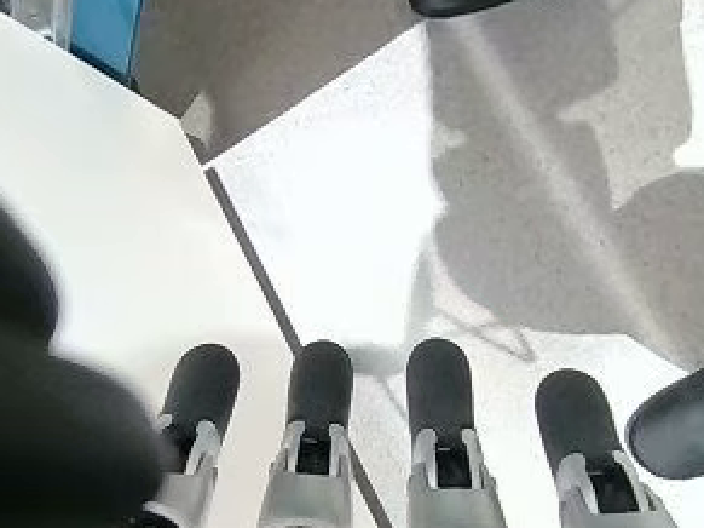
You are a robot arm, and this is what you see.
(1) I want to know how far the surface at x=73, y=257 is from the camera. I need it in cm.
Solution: 32.3
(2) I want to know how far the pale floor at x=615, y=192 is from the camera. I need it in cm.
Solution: 52.9
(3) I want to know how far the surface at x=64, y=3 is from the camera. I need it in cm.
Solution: 40.8
